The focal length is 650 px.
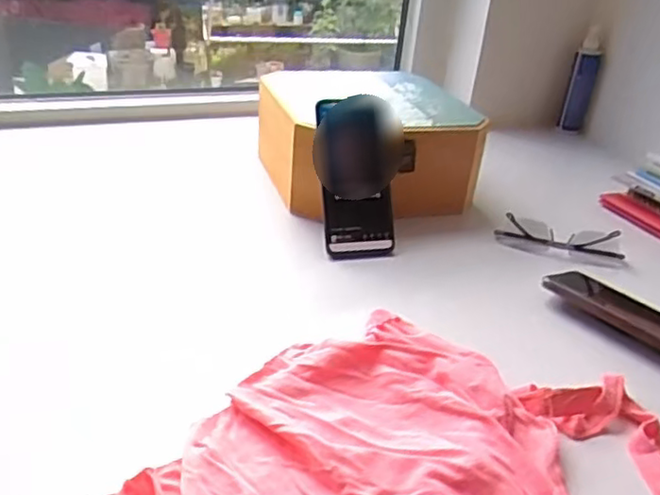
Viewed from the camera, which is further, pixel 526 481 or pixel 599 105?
pixel 599 105

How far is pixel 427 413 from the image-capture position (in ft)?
1.519

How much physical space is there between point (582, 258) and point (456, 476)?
39.7 cm

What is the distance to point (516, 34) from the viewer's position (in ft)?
3.890

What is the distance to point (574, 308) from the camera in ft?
2.035

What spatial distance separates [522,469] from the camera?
0.413 m

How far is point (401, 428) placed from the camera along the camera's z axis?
45.7 centimetres

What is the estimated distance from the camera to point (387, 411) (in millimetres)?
474

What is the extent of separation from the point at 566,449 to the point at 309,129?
414 millimetres

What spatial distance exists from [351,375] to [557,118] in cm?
84.9

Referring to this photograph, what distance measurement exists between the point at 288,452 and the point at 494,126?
99.8 centimetres

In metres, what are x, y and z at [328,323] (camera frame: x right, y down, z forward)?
(-0.002, 0.098, 0.833)

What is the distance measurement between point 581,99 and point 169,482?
97.1cm

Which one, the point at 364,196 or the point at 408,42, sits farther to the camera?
the point at 408,42

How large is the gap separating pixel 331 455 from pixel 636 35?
94.6cm

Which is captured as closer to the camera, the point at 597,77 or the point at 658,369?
the point at 658,369

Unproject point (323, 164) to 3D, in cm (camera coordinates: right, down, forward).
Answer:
(-0.7, -8.6, 67.5)

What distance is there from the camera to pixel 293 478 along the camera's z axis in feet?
1.363

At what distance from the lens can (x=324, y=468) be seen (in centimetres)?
41.4

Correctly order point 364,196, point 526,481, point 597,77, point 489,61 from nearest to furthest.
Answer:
point 526,481 < point 364,196 < point 597,77 < point 489,61

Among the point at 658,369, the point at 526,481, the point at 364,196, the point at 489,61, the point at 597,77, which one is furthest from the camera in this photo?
the point at 489,61

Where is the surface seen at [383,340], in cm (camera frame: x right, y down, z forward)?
(4.3, 7.4, 51.4)

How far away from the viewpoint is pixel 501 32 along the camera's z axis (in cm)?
120.6
